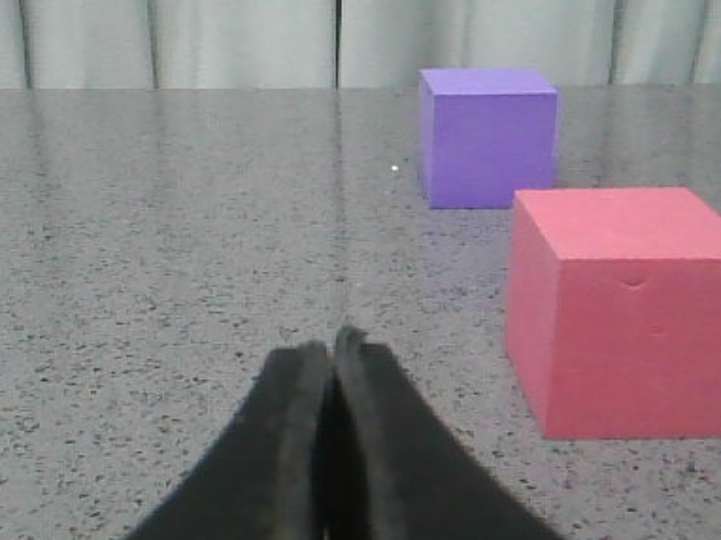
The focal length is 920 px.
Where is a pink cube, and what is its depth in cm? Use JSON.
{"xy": [635, 286], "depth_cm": 26.6}
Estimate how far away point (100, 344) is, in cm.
34.4
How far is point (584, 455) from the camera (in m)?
0.274
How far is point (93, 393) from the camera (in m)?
0.312
